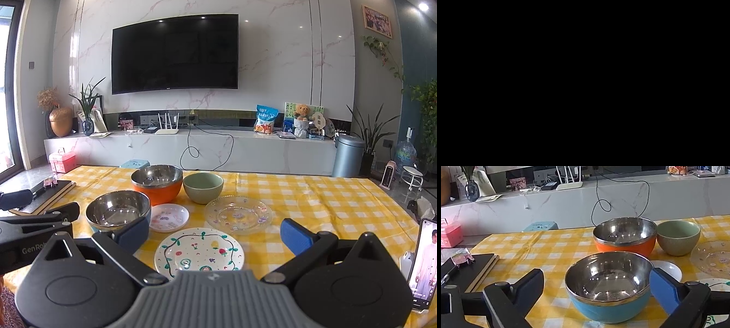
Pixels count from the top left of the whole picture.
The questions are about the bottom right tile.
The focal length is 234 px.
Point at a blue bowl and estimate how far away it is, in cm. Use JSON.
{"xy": [609, 289], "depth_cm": 33.5}
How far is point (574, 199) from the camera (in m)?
1.681
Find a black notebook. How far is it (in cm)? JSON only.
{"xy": [470, 274], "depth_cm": 43.8}
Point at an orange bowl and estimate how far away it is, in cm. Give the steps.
Pixel: (625, 235)
Endpoints: (592, 231), (656, 239)
Size in pixels = √((656 − 592)² + (239 − 231)²) = 64 px
Physical size ≈ 12.9 cm
Depth = focal length × physical size / size in pixels = 234 × 12.9 / 64 = 47.2 cm
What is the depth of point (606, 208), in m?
1.676
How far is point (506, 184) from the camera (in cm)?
199.7
